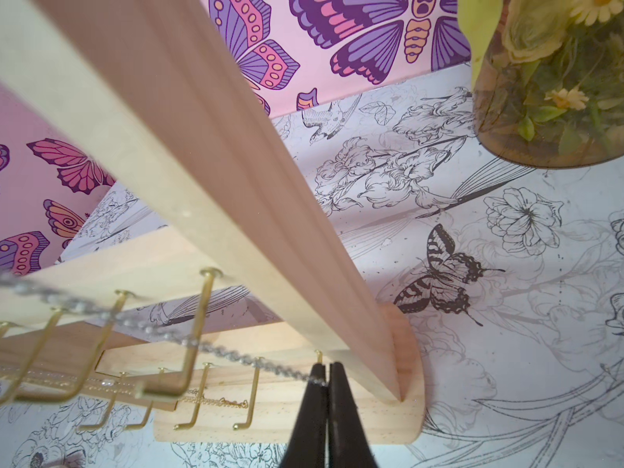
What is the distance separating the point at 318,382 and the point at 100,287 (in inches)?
3.25

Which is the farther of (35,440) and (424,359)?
(35,440)

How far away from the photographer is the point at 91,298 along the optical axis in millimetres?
104

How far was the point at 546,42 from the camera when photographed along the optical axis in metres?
0.16

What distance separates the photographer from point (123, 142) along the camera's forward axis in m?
0.04

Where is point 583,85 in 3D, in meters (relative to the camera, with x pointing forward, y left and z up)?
(0.167, -0.186, 0.095)

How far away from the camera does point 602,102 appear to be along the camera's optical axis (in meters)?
0.17

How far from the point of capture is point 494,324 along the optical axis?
186 millimetres

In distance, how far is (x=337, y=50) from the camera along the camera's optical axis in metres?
0.41

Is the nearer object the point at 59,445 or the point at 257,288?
the point at 257,288

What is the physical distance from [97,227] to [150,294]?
63.4 centimetres

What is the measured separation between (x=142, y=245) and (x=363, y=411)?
17.4 cm

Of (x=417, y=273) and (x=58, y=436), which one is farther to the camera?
(x=58, y=436)

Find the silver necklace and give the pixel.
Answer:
[226, 352]

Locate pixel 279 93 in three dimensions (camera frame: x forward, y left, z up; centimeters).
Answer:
(49.9, 6.1, 24.8)

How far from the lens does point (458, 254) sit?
223 millimetres

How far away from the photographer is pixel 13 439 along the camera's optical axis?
1.160ft

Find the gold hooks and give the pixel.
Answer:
(197, 324)

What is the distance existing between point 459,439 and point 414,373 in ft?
0.14
